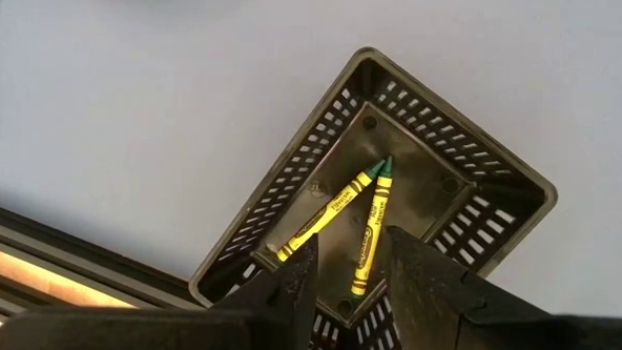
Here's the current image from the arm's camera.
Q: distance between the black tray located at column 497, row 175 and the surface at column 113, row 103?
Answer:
0.247m
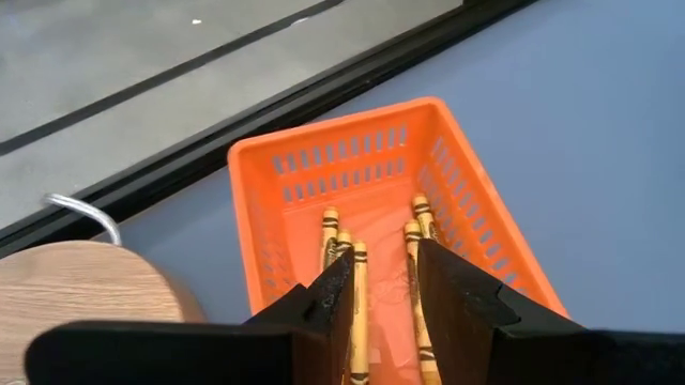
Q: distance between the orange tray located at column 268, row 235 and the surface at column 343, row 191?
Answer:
0.062m
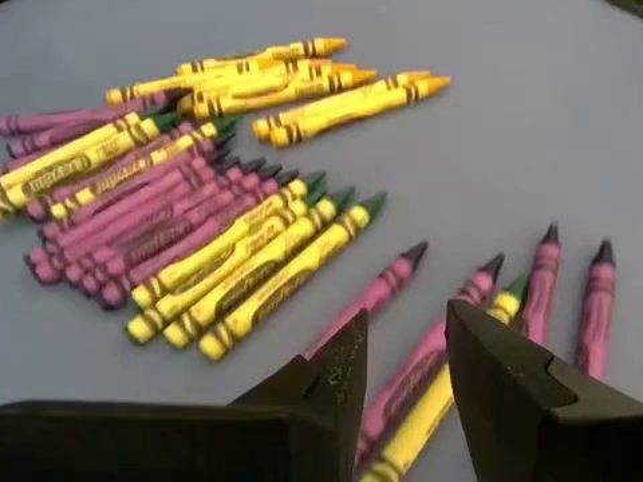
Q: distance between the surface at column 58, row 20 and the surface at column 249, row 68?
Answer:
0.152m
